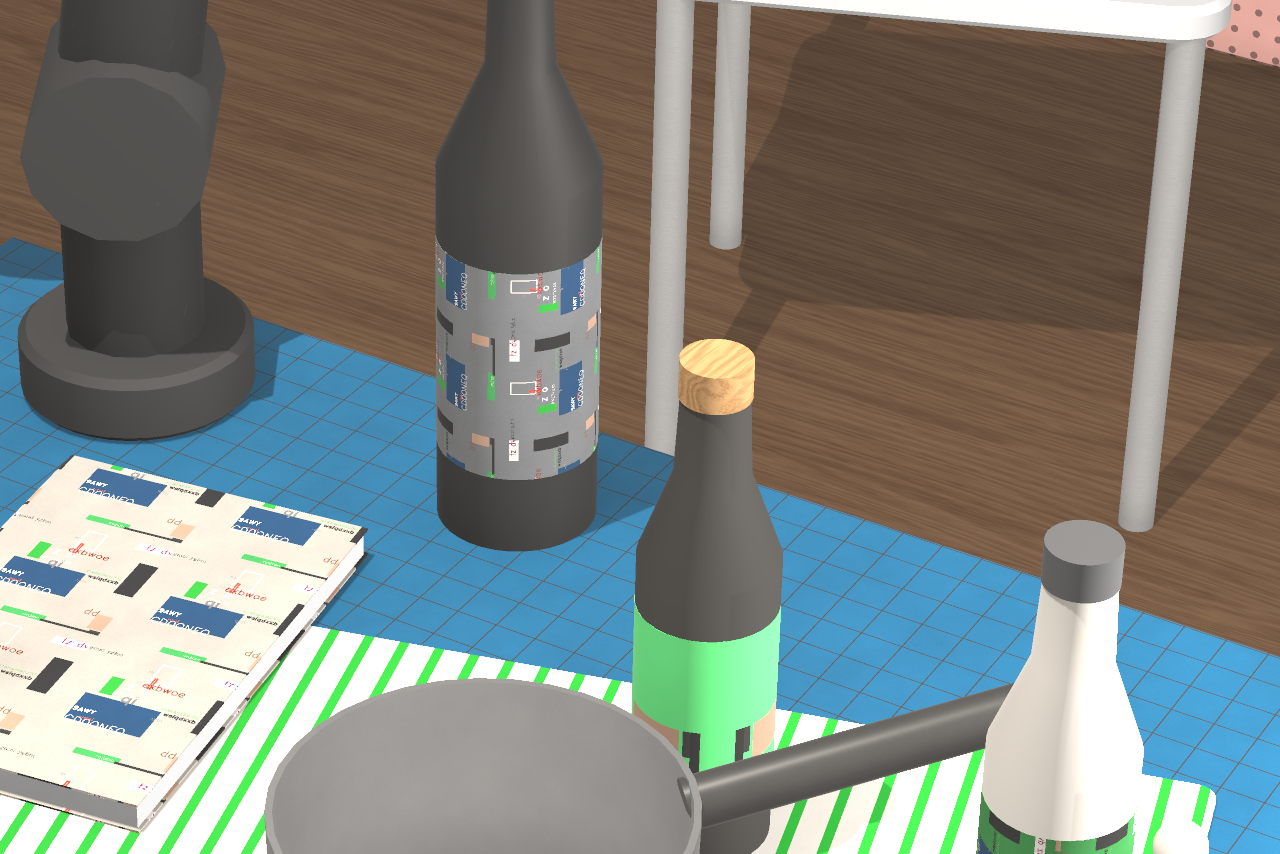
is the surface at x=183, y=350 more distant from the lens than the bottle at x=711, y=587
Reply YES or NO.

YES

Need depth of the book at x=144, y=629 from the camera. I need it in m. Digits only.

1.81

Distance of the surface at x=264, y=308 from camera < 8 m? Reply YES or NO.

YES

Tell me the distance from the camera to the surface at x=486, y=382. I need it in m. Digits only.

1.85

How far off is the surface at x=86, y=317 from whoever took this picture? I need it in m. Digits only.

1.97

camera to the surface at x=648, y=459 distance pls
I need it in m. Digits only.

1.97

